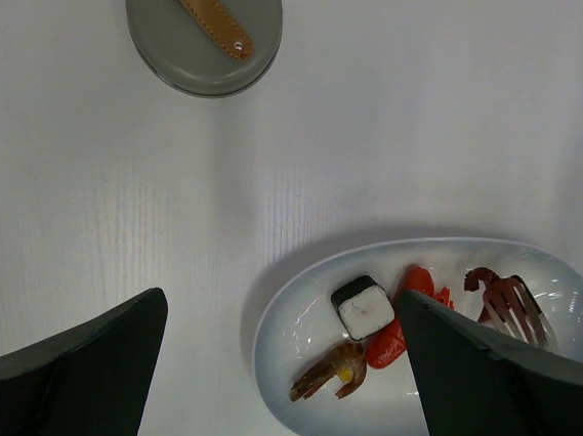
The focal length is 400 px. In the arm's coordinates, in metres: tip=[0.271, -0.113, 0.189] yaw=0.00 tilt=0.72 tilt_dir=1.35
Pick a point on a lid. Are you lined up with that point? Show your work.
Lid: at (193, 41)
Where the gripper would land if it went straight down: (244, 236)
Error right in the image ≈ -0.036 m
Error up in the image ≈ 0.138 m
Image right, in the arm's axes = (cos(yaw), sin(yaw)) = (cos(0.00), sin(0.00)) = (1.000, 0.000)
Image up, in the arm's axes = (-sin(yaw), cos(yaw)) = (0.000, 1.000)
Move = error right × image right + error up × image up = -0.036 × (1.000, 0.000) + 0.138 × (0.000, 1.000) = (-0.036, 0.138) m
New position = tip + move = (0.271, -0.113) + (-0.036, 0.138) = (0.235, 0.025) m
Length of the move = √((-0.036)² + 0.138²) = 0.143 m
Lined up (within 0.02 m)? 0.143 ≥ 0.02, so no
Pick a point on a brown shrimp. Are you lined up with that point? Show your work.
Brown shrimp: at (343, 362)
Where the gripper would land if it went straight down: (244, 236)
Error right in the image ≈ 0.083 m
Error up in the image ≈ -0.108 m
Image right, in the arm's axes = (cos(yaw), sin(yaw)) = (cos(0.00), sin(0.00)) = (1.000, 0.000)
Image up, in the arm's axes = (-sin(yaw), cos(yaw)) = (0.000, 1.000)
Move = error right × image right + error up × image up = 0.083 × (1.000, 0.000) + (-0.108) × (0.000, 1.000) = (0.083, -0.108) m
New position = tip + move = (0.271, -0.113) + (0.083, -0.108) = (0.354, -0.221) m
Length of the move = √(0.083² + (-0.108)²) = 0.136 m
Lined up (within 0.02 m)? 0.136 ≥ 0.02, so no
